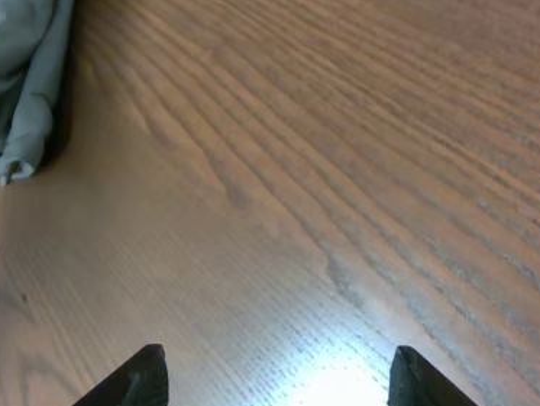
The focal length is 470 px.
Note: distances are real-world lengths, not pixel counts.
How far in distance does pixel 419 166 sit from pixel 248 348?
0.14m

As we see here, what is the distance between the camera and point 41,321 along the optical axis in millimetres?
372

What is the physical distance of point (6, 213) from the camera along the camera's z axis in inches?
16.57

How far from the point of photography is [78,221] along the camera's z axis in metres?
0.36

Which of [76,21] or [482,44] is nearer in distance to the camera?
[482,44]

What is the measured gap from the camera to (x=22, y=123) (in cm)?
37.0

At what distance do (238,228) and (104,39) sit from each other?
0.21 m

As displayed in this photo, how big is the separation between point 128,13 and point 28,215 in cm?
18.7

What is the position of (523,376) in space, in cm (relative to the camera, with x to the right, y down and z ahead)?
(10.5, 7.2, 19.0)

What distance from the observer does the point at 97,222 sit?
351 mm

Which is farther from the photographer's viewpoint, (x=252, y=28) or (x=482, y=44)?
(x=252, y=28)

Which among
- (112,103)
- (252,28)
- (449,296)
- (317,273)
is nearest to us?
(449,296)

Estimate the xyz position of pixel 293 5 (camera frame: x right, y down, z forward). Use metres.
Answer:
(0.014, -0.117, 0.280)

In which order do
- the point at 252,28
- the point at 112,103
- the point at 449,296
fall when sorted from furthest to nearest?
the point at 112,103 > the point at 252,28 > the point at 449,296

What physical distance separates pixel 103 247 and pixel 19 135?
0.372 feet

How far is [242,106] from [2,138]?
9.04 inches

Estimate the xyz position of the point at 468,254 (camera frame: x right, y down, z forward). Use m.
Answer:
(0.089, 0.023, 0.208)

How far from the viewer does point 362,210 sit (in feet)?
0.78

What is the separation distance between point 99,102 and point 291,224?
0.665 feet

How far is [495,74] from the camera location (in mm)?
212

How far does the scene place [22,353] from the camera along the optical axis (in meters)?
0.38

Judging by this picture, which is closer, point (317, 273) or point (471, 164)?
point (471, 164)

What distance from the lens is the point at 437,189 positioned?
0.22 meters
